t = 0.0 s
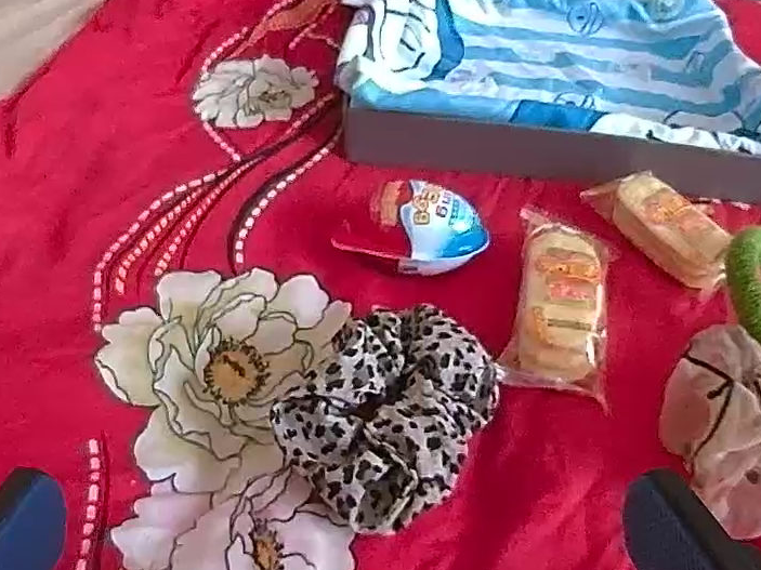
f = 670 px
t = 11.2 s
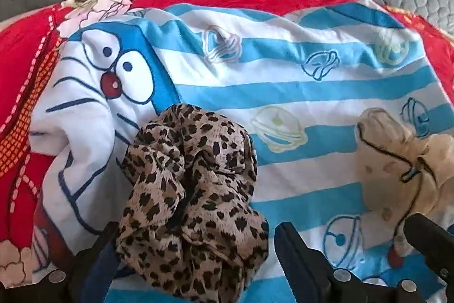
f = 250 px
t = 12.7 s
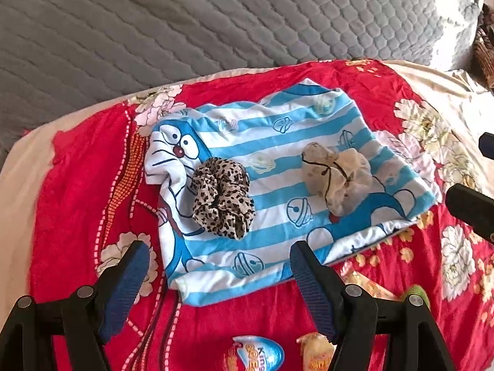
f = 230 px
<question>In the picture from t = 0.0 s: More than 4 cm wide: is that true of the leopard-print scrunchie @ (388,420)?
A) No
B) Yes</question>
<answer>B</answer>
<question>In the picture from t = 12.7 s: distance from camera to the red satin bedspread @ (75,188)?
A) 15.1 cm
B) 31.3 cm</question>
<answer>B</answer>
